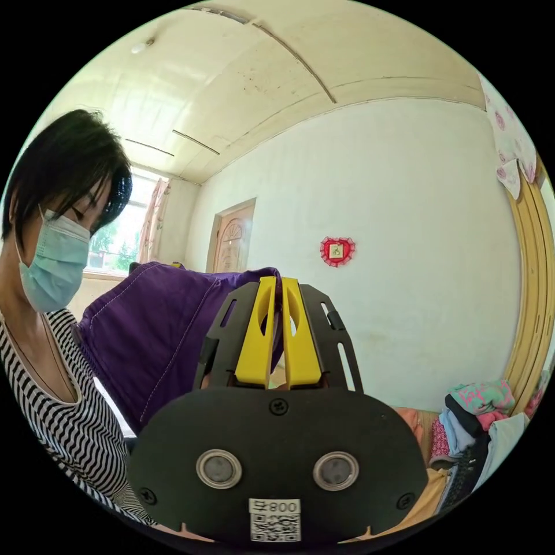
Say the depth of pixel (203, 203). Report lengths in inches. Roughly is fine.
About 115 inches.
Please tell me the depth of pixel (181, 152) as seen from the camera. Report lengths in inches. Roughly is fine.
Depth: 83 inches.
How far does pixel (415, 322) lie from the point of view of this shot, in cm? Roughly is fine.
Roughly 87 centimeters.
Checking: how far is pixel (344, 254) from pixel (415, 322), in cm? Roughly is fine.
Looks like 76 centimeters.
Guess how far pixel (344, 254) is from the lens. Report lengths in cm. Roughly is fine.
It's 124 centimeters away.
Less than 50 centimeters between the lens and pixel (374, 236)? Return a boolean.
false
